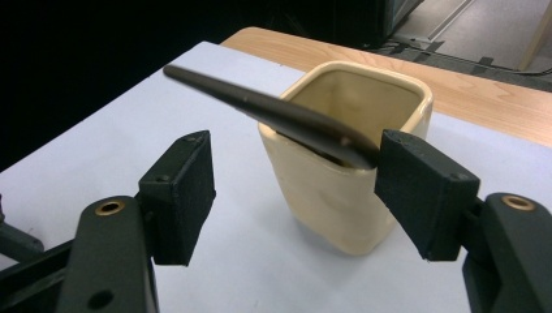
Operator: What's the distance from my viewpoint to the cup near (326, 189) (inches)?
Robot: 6.1 inches
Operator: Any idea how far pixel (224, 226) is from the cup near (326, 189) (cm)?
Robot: 13.6 centimeters
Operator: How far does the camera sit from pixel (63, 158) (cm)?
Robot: 38.0 centimeters
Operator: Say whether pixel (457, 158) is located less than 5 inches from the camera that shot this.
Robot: No
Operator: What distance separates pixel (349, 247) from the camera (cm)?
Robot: 19.9 centimeters
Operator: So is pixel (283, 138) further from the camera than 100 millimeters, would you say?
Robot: Yes
